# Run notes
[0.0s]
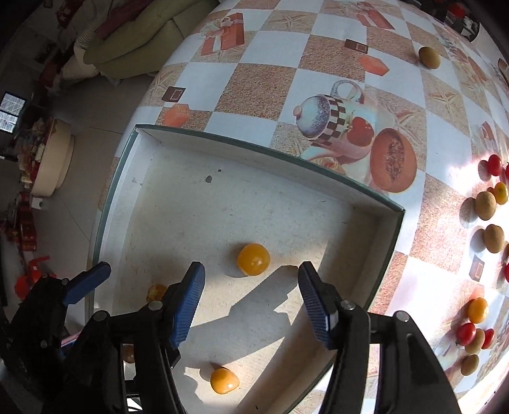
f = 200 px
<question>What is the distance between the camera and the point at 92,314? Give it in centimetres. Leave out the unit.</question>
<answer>14.1</answer>
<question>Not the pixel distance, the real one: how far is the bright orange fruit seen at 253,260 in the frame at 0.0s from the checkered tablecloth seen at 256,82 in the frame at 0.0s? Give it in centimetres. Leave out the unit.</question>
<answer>15.4</answer>
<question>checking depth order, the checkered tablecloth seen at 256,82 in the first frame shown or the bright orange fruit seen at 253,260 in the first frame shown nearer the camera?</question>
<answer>bright orange fruit</answer>
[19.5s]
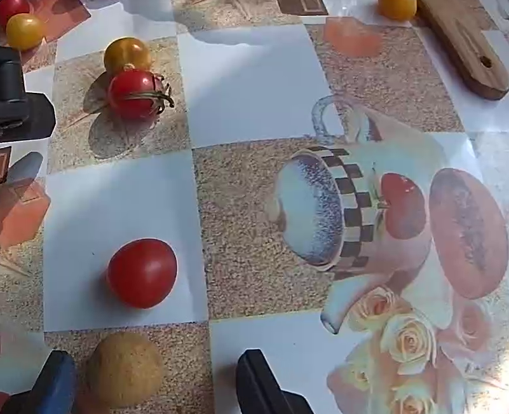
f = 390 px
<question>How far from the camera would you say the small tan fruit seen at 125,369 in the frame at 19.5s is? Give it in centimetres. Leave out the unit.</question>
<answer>10.4</answer>
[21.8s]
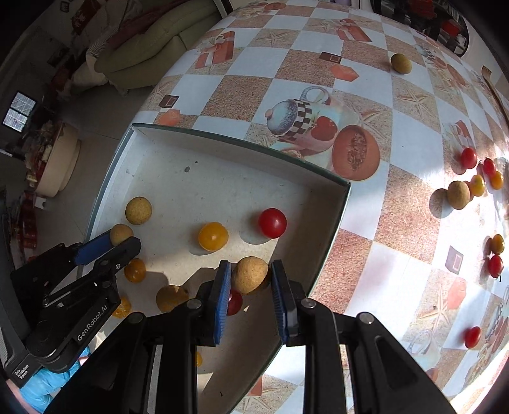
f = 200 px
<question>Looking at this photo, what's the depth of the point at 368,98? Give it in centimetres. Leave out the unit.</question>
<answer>13.8</answer>
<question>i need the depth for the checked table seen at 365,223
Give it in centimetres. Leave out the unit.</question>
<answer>12.5</answer>
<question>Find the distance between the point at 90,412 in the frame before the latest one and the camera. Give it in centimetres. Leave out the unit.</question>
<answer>11.5</answer>
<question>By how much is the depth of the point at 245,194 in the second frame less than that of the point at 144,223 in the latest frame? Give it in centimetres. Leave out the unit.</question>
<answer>2.7</answer>
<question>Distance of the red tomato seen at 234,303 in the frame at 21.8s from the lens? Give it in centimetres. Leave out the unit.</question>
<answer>12.4</answer>
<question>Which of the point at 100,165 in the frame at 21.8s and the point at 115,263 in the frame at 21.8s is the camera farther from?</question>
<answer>point at 100,165 in the frame at 21.8s</answer>
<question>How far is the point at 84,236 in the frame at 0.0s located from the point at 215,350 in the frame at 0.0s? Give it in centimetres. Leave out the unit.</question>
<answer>147.8</answer>
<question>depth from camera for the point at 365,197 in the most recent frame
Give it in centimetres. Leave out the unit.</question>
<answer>12.8</answer>
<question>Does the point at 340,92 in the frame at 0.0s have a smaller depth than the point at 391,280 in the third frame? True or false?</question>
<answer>false</answer>
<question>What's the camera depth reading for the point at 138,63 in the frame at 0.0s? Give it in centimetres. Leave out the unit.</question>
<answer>76.5</answer>
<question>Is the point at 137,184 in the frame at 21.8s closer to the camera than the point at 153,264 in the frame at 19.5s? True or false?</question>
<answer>false</answer>
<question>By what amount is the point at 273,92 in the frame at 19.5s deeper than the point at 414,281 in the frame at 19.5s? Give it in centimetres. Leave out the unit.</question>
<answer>2.7</answer>
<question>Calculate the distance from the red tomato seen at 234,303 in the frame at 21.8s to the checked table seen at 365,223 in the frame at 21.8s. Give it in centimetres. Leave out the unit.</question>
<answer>10.9</answer>
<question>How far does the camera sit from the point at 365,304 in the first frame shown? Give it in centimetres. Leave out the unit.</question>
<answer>8.6</answer>
